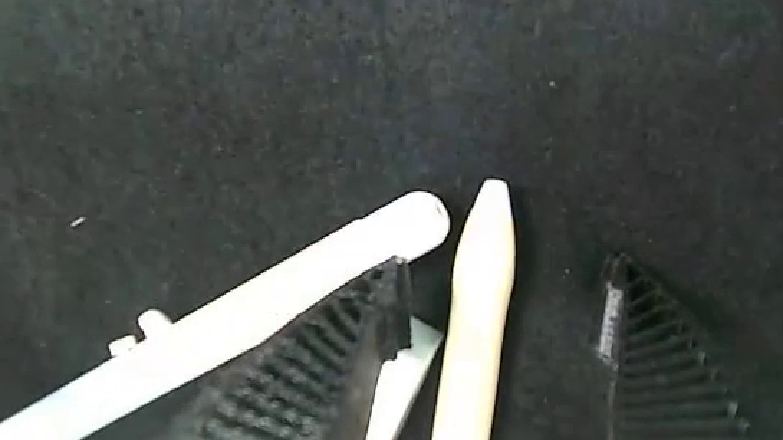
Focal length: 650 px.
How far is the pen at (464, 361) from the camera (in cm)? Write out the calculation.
Physical size: about 1.2 cm
Edges: (442, 359), (499, 366)
Size in the image = sqrt((499 - 442)^2 + (366 - 359)^2) = 57 px
Depth = focal length * physical size / size in the image = 650 * 1.2 / 57 = 13.7 cm
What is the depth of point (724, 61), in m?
0.115
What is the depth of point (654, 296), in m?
0.114
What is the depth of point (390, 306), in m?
0.121
